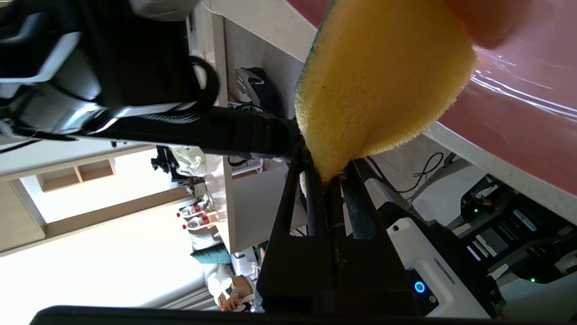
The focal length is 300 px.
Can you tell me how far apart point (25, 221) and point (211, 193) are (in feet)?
8.085

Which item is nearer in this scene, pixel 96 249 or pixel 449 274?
pixel 449 274

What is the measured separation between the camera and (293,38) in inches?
23.42

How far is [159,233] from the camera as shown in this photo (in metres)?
3.645

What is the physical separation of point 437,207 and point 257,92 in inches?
68.39

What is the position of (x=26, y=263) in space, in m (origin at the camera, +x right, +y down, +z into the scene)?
(-2.702, 1.041, 3.024)

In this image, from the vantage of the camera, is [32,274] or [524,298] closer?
[524,298]

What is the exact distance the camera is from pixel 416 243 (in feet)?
1.421

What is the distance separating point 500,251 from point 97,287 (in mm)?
4114

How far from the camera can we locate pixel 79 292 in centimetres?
339.9

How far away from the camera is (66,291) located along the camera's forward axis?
3319 millimetres

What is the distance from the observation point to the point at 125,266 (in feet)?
11.688

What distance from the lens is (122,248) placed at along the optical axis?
346.0cm

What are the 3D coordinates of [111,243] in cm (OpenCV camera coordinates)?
(-205.1, 93.2, 338.7)

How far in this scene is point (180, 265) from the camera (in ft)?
12.953

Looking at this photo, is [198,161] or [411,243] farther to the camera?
[198,161]

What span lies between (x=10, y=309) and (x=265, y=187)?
3236mm

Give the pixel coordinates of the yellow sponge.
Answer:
(385, 76)
